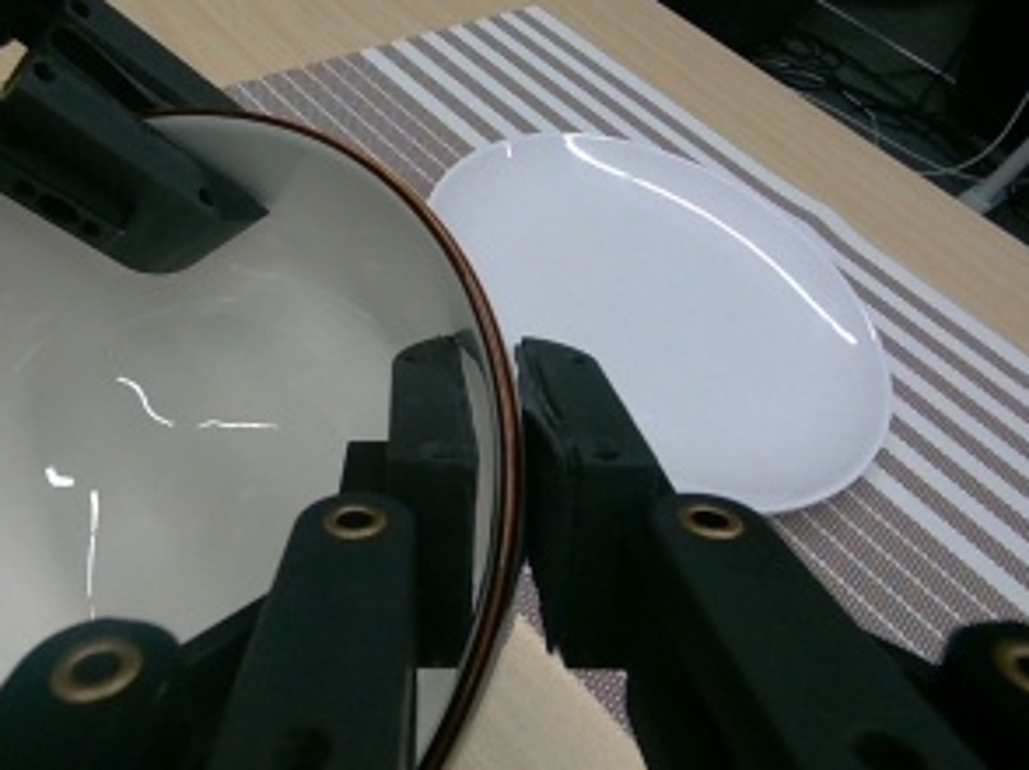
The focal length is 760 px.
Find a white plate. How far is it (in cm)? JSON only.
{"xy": [642, 264], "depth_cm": 33.5}
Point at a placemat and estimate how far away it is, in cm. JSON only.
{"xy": [999, 523], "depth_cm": 29.6}
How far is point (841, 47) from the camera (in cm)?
213.8
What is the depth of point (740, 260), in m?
0.350
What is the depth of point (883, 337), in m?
0.353
